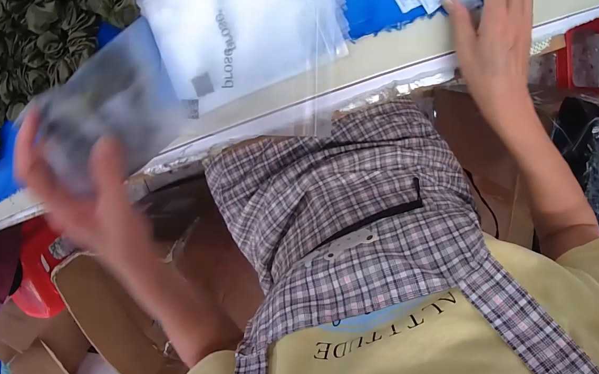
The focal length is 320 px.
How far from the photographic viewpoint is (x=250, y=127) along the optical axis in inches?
13.04

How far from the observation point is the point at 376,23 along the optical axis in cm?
28.8

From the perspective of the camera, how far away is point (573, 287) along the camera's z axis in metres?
0.175

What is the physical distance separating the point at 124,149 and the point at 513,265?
322 mm

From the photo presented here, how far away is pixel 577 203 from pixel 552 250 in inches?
3.65

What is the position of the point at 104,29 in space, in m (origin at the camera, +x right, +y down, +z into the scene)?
(-0.242, -0.177, 0.305)

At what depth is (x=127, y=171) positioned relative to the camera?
0.224 metres

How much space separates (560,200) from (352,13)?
31.5cm

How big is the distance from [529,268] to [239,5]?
0.366m

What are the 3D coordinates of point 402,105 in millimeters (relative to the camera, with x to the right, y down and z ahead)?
(162, -126, 479)

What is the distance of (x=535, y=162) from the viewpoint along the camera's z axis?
27.2 centimetres

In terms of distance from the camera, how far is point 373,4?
0.921 ft

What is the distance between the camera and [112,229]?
8.41 inches

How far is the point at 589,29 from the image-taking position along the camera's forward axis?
0.858 metres

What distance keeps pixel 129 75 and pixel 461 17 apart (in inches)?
11.80

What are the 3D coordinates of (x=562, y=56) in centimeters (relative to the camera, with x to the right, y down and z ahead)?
(89.1, -40.0, 75.7)

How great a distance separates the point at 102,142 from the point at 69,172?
0.036 metres

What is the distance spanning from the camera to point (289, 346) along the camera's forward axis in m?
0.249
